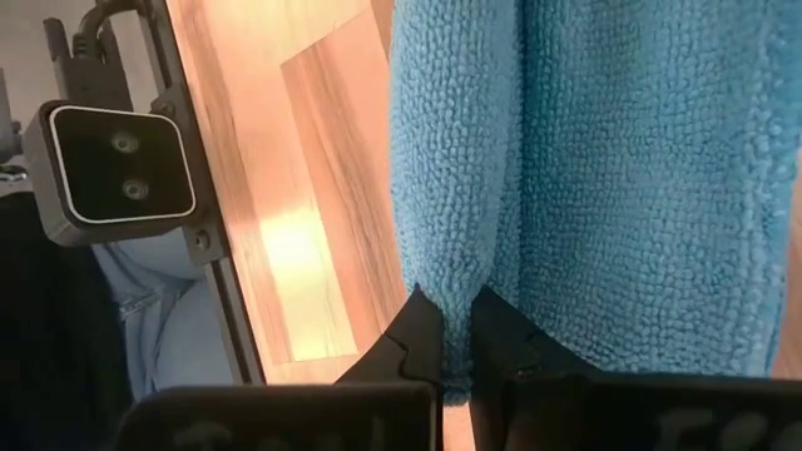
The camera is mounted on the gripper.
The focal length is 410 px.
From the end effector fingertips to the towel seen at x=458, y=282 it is 0.017 meters.
